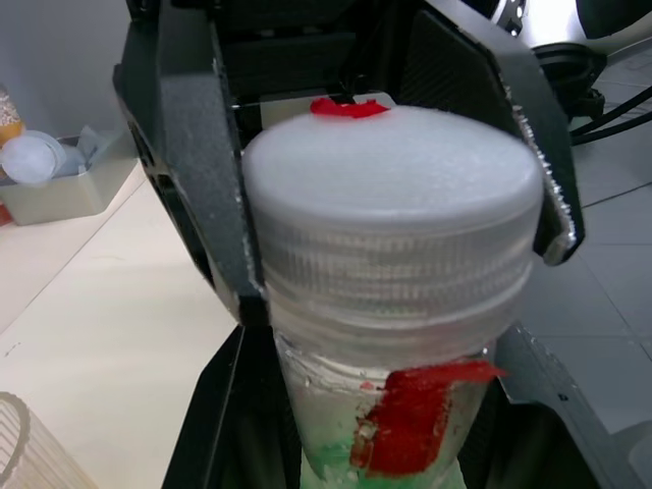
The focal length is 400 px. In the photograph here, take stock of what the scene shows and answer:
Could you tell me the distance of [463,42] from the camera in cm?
6.5

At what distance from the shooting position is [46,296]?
366 mm

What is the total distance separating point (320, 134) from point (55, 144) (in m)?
0.520

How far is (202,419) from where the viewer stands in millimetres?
57

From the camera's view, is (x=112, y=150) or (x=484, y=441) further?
(x=112, y=150)

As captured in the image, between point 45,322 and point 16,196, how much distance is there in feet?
0.691

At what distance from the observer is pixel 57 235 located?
458 millimetres

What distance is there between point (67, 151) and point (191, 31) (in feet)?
1.867

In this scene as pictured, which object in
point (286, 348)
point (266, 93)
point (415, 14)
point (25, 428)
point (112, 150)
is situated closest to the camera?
point (286, 348)

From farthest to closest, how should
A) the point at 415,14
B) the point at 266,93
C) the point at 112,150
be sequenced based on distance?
the point at 112,150, the point at 266,93, the point at 415,14

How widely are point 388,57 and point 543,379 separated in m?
0.072

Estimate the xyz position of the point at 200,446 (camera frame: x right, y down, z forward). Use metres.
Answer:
(-0.017, 0.028, 0.055)

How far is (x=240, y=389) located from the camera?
0.196 feet

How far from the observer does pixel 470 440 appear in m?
0.061

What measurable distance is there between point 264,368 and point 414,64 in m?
0.066

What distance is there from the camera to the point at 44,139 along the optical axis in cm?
45.3

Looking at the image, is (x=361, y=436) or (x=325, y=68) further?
(x=325, y=68)

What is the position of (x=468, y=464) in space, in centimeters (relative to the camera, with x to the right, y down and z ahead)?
(2.2, 3.4, 6.2)

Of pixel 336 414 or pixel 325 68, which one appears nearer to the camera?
pixel 336 414

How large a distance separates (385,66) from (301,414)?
0.075 m

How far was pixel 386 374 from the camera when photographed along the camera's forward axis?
0.178ft

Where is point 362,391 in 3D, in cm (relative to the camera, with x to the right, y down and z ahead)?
(0.5, 2.0, 5.5)

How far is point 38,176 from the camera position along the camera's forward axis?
0.448 metres
